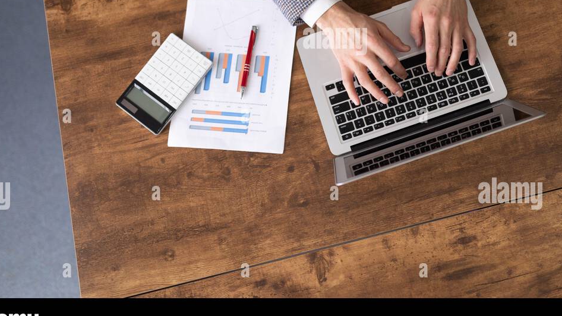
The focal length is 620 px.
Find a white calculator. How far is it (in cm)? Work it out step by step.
Location: (164, 84)
Opposite edges: (134, 119), (192, 48)
Size in pixels = √((192 - 134)² + (119 - 48)²) = 92 px
Physical size ≈ 16.8 cm
Distance = focal length · physical size / size in pixels = 620 · 16.8 / 92 = 113.2 cm
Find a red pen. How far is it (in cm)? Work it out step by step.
Location: (248, 60)
Opposite edges: (241, 97), (254, 26)
Size in pixels = √((254 - 241)² + (97 - 26)²) = 72 px
Physical size ≈ 13.2 cm
Distance = focal length · physical size / size in pixels = 620 · 13.2 / 72 = 113.7 cm
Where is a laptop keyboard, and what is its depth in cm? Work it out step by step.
Location: (411, 100)
Opposite edges: (334, 115), (485, 75)
Size in pixels = √((485 - 334)² + (115 - 75)²) = 156 px
Physical size ≈ 27.7 cm
Distance = focal length · physical size / size in pixels = 620 · 27.7 / 156 = 110.1 cm
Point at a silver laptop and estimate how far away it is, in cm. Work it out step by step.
Location: (413, 111)
Opposite edges: (318, 111), (543, 113)
Size in pixels = √((543 - 318)² + (113 - 111)²) = 225 px
Physical size ≈ 39.7 cm
Distance = focal length · physical size / size in pixels = 620 · 39.7 / 225 = 109.4 cm
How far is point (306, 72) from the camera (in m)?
1.14
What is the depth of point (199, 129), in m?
1.13
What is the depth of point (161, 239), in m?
1.10
